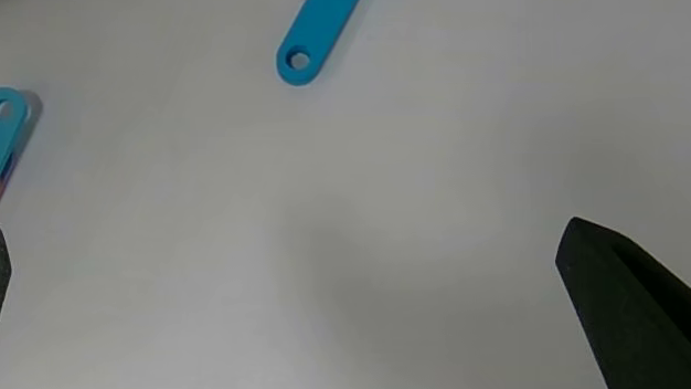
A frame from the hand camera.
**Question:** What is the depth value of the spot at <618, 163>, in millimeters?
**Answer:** Approx. 283mm.

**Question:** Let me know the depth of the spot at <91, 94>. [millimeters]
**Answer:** Approx. 303mm.

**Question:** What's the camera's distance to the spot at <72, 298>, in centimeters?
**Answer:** Approx. 28.1cm.

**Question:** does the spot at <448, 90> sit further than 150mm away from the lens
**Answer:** Yes.

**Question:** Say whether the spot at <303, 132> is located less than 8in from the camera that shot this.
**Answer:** No.

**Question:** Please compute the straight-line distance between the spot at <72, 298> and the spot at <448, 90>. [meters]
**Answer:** Approx. 0.172m.

